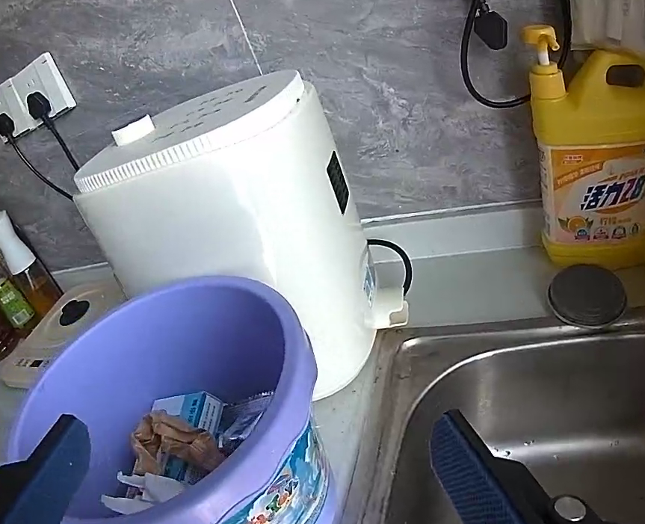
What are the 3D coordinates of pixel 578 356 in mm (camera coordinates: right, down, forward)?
(246, 84, 380)

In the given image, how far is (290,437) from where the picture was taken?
19.5 centimetres

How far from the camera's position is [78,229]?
661 mm

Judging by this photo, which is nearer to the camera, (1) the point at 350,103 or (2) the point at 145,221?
(2) the point at 145,221

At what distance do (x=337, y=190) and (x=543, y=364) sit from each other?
25.1 cm

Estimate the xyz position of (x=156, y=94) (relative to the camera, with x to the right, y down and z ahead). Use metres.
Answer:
(-0.194, -0.205, 0.501)

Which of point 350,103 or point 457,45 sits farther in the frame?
point 350,103

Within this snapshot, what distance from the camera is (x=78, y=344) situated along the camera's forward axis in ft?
0.956

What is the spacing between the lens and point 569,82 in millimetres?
355

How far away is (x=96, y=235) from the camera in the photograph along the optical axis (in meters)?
0.338

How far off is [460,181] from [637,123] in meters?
0.214

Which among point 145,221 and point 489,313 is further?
point 489,313

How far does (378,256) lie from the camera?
1.726ft

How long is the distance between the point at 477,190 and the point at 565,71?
0.175 meters

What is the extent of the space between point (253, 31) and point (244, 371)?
34.4 centimetres

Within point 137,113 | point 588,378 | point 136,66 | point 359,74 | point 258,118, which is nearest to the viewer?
point 258,118

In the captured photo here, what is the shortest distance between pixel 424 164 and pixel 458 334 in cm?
18.9

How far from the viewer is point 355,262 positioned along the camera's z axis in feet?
1.295

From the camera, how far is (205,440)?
0.843ft

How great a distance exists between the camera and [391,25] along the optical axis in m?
0.409

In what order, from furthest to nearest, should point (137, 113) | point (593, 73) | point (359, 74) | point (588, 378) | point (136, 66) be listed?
point (137, 113) → point (136, 66) → point (359, 74) → point (588, 378) → point (593, 73)

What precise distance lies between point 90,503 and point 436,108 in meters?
0.470

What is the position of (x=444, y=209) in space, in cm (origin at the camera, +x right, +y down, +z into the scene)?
(14.1, -6.1, 51.6)
